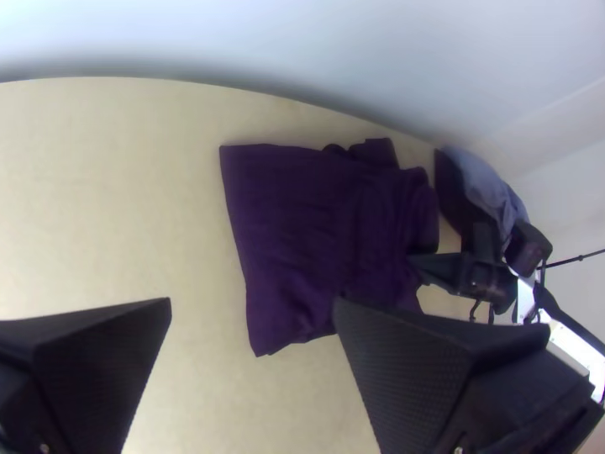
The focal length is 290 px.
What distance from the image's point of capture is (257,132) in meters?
0.361

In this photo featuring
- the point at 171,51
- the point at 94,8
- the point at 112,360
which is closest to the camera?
the point at 112,360

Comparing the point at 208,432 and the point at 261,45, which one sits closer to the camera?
the point at 208,432

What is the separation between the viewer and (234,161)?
303 millimetres

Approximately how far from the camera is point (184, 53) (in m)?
0.375

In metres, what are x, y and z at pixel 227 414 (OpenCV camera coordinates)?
(-0.070, 0.197, 0.249)

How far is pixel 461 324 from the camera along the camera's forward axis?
62 mm

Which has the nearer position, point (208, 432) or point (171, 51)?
point (208, 432)

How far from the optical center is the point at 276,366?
29.6 cm

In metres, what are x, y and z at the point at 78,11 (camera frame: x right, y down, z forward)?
(-0.284, -0.305, 0.220)

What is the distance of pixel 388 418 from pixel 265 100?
40.2 centimetres

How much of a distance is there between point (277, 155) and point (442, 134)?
0.717m

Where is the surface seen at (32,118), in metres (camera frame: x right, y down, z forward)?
(-0.288, -0.125, 0.197)

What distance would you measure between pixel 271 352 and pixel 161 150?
248mm

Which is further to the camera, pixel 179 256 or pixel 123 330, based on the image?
pixel 179 256

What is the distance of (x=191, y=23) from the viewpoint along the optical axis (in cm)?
32.3

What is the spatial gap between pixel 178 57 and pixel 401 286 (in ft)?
1.565

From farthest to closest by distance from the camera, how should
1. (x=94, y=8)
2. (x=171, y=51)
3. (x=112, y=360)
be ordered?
(x=171, y=51) → (x=94, y=8) → (x=112, y=360)

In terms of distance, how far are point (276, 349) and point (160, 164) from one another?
0.229 meters

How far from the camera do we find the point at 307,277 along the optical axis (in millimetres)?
279

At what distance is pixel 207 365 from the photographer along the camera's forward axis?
25.4cm

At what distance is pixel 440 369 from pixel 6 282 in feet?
1.038

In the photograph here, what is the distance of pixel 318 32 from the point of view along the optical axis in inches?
15.63
